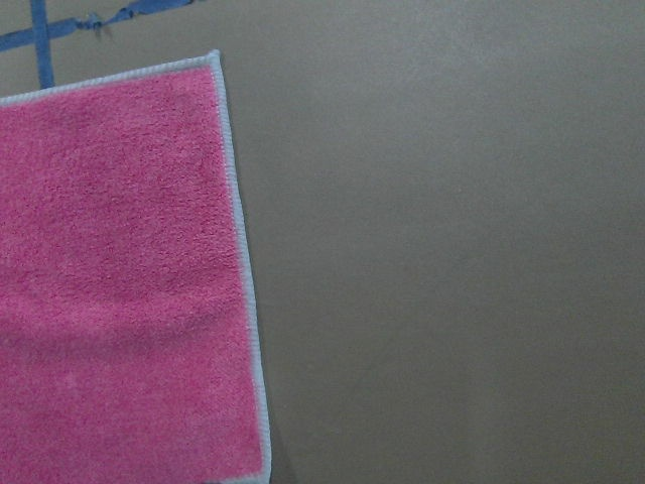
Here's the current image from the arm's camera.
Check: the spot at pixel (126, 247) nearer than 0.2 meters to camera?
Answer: no
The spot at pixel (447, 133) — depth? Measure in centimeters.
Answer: 25.4 centimeters
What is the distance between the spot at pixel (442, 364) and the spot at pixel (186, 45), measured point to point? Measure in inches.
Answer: 9.2 inches
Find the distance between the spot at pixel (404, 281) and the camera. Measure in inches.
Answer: 9.9 inches
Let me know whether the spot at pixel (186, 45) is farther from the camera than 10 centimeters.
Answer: yes
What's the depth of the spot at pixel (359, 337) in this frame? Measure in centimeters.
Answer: 25.3 centimeters
